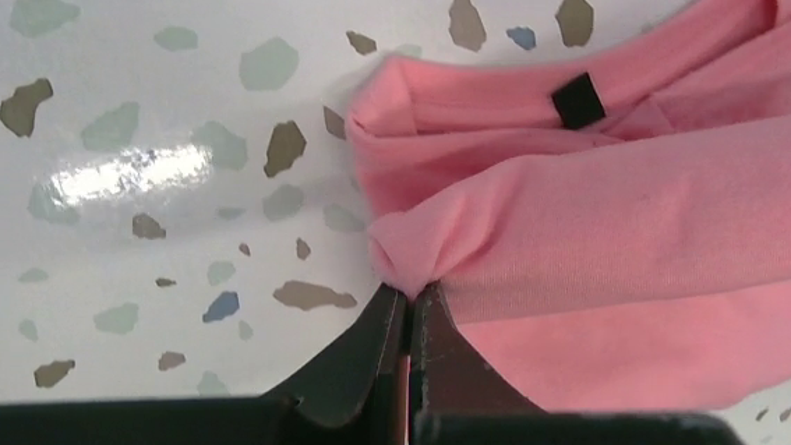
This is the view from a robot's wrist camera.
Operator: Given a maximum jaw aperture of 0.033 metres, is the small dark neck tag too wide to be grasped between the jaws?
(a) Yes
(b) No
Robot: (b)
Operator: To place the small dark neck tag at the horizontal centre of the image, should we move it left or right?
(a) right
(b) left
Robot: (b)
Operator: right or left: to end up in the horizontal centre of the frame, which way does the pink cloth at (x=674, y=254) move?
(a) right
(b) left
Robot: (b)
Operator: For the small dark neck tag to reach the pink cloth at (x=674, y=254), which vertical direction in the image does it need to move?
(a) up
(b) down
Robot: (b)
